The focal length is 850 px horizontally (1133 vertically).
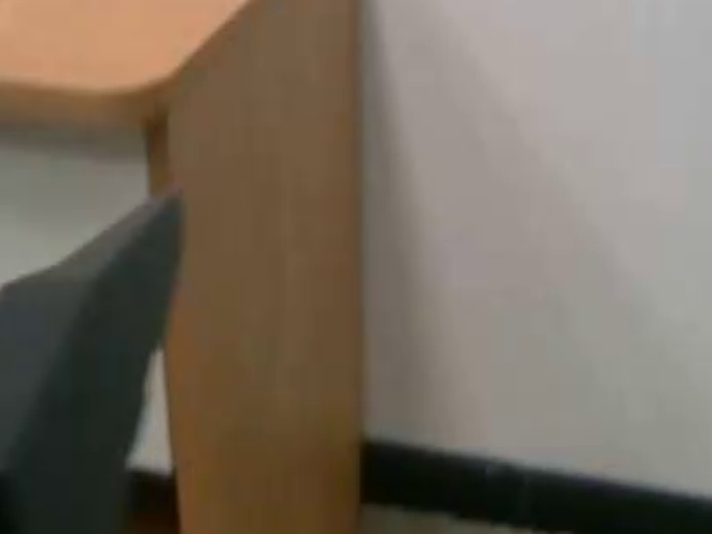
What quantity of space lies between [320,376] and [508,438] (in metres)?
0.224

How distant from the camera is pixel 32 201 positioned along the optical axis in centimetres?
41.4

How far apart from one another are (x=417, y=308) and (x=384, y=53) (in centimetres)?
18.2

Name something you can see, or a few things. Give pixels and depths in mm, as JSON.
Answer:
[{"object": "table", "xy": [267, 248], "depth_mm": 526}]

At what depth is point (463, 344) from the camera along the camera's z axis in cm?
77.7

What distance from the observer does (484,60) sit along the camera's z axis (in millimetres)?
673

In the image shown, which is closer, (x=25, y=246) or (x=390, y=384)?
(x=25, y=246)

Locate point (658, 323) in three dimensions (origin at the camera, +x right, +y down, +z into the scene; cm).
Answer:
(25.9, 3.6, 71.9)

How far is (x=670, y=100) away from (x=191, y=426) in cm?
41.6

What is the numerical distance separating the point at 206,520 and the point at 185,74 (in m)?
0.190

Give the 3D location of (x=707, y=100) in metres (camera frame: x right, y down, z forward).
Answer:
(0.274, -0.097, 0.638)

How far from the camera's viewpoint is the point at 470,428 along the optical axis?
80.9 cm

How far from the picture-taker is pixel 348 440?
78.6 centimetres

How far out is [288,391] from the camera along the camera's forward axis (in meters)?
0.598

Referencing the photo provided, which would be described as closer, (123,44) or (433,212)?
(123,44)

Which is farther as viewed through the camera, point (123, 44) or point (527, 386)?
point (527, 386)

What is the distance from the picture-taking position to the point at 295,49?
537mm

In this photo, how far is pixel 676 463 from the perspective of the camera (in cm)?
76.6
